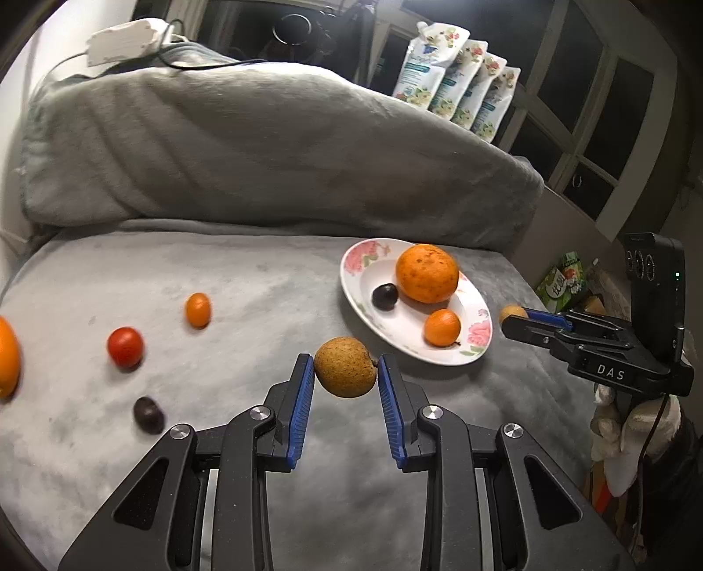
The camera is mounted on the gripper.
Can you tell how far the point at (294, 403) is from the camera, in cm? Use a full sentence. In this image, the depth of the point at (294, 403) is roughly 8.4cm.
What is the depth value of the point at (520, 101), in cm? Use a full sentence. Seen from the camera, the point at (520, 101) lies at a depth of 94.1cm.
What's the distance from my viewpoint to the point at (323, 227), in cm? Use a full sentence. The camera sees the point at (323, 227) at a depth of 34.6cm.
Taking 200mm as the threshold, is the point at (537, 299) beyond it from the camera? yes
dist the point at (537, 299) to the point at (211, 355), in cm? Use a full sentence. Measured point to point, the point at (537, 299) and the point at (211, 355) are 51.4cm apart.
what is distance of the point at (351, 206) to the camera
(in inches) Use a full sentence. In camera coordinates, the point at (351, 206) has a depth of 12.8in.
